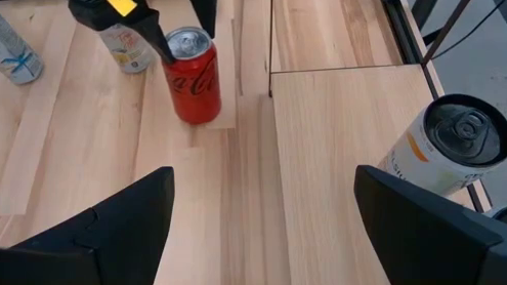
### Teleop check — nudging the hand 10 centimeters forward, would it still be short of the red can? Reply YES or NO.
YES

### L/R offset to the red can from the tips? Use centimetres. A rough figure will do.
left: 6

